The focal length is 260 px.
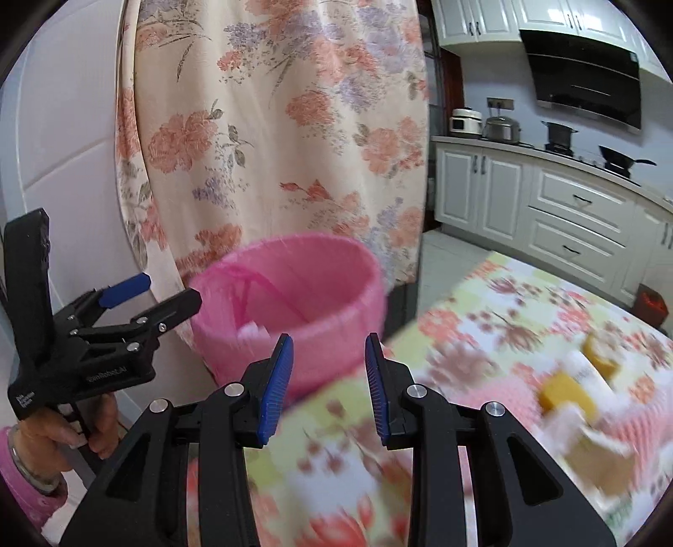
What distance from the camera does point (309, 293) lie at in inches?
17.14

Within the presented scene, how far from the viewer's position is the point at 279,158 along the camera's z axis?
41.6cm

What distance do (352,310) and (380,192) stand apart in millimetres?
400

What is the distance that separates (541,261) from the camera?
4.291 feet

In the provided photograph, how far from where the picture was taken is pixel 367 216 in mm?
537

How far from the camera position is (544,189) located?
3.694 feet

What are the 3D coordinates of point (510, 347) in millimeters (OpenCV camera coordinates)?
(204, 82, 250)

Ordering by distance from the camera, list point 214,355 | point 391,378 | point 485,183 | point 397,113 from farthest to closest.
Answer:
point 485,183
point 397,113
point 214,355
point 391,378

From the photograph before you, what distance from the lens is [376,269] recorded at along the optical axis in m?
0.283

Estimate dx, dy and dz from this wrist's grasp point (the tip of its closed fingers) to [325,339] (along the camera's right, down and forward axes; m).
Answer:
(-0.012, 0.017, 0.093)

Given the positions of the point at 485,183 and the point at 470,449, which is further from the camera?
the point at 485,183

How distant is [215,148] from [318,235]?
0.687ft

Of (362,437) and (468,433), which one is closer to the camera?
(468,433)

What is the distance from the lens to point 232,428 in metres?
0.060

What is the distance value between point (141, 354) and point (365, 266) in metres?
0.265

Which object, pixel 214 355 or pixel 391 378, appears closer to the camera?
pixel 391 378

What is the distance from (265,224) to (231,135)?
0.171 m

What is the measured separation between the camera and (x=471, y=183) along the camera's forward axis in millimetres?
1558

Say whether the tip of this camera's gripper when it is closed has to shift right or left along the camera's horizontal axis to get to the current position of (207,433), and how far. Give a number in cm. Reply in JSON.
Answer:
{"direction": "left", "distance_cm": 3.7}

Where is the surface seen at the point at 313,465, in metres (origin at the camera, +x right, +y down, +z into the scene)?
(-0.021, 0.158, 0.177)

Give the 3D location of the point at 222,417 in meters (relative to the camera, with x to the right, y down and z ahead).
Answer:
(-0.033, 0.040, 0.062)

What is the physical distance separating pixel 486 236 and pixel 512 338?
1.654 m

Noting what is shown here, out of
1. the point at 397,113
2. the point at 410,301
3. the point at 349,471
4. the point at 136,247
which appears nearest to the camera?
the point at 349,471

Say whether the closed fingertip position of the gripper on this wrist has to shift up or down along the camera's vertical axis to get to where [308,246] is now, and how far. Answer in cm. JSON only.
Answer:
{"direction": "up", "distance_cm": 8.5}

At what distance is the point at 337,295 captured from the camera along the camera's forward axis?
41.1 centimetres

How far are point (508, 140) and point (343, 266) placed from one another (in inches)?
70.73

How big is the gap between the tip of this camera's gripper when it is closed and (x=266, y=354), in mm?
104
